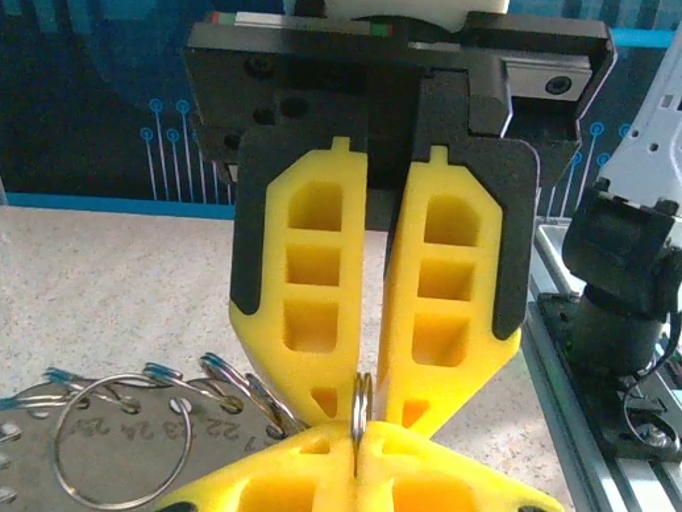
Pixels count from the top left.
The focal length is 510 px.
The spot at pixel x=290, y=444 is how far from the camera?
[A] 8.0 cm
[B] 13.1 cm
[A]
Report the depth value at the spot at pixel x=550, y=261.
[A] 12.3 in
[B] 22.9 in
[B]
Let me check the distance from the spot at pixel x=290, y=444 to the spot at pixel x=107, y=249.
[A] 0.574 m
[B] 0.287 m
[A]
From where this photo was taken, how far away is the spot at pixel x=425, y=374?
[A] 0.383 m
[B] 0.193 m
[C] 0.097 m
[C]
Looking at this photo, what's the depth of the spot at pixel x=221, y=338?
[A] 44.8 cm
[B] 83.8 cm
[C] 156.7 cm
[A]
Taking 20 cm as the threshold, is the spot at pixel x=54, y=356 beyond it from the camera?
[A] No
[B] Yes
[B]
